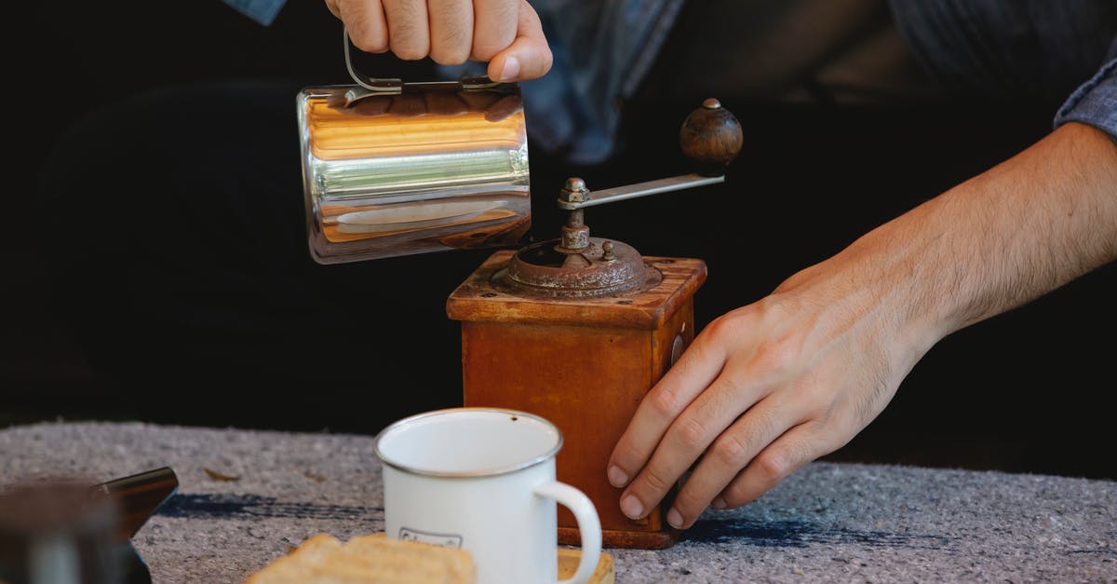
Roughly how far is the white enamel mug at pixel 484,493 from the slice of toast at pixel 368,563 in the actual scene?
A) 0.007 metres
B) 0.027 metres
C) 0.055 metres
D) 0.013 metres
C) 0.055 metres
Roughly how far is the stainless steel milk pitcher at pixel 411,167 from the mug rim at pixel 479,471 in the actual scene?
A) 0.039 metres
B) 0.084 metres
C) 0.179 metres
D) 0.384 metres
C) 0.179 metres
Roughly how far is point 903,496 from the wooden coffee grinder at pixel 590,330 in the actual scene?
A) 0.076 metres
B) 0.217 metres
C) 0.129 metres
B) 0.217 metres
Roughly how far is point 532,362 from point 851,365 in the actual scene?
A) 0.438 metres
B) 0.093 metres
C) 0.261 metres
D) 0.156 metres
D) 0.156 metres
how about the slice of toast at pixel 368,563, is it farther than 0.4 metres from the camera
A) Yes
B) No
A) Yes
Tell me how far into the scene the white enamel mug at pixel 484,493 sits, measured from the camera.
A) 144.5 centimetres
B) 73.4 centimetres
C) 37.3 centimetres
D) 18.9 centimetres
B) 73.4 centimetres
